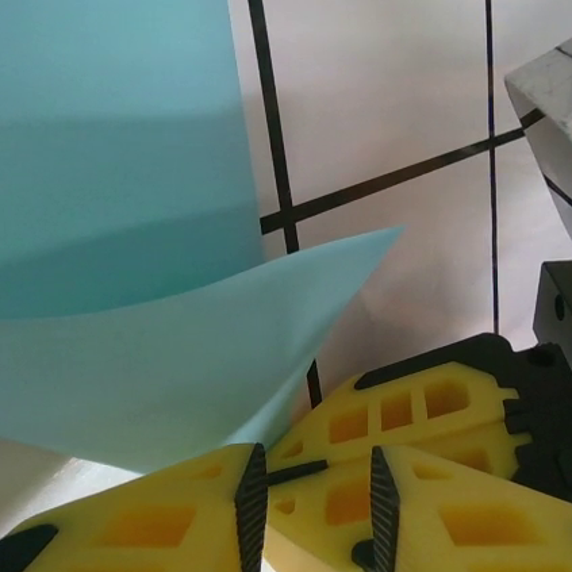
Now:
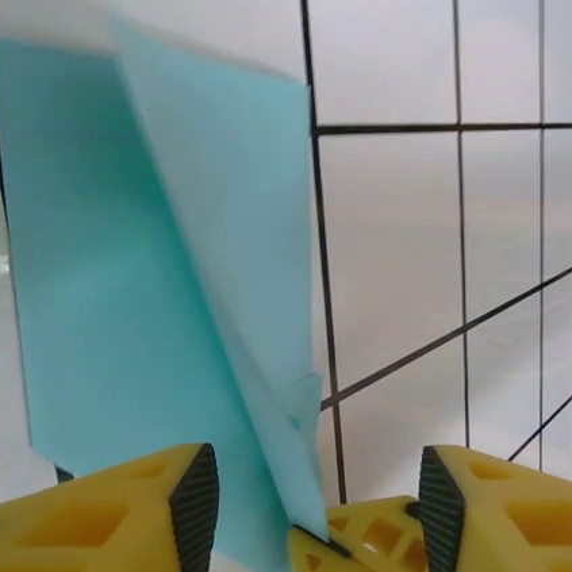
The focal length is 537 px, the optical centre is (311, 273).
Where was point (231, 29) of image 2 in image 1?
out of view
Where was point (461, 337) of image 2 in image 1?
[488, 155]
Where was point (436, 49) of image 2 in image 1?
out of view
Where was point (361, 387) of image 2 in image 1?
[334, 204]
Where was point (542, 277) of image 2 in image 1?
out of view
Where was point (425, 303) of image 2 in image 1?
[433, 88]
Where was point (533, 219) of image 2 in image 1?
out of view
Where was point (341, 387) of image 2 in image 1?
[298, 199]
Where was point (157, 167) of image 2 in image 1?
out of view
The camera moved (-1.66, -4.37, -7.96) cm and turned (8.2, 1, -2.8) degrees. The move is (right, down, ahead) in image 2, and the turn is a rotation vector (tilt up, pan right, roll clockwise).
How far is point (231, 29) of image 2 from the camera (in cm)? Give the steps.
In image 1: out of view, so can't triangulate
Estimated depth ≈ 15.8 cm
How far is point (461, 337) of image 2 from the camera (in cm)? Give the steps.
In image 1: (488, 155)
Lens distortion: small
Corrected for the turn = (488, 155) rotated by (-8.2, -1, 2.8) degrees = (478, 242)
Shift in y = 242 - 337 = -95 px
Pixels from centre = 242 - 273 = -31 px
Depth = (focal length * move down - pixels from centre * move ahead) / shift = (537 * (-4.37) - (-31) * (-7.96)) / (-95) = (-2346.69 - 246.76) / (-95) = -2593.45 / (-95) = 27.3 cm
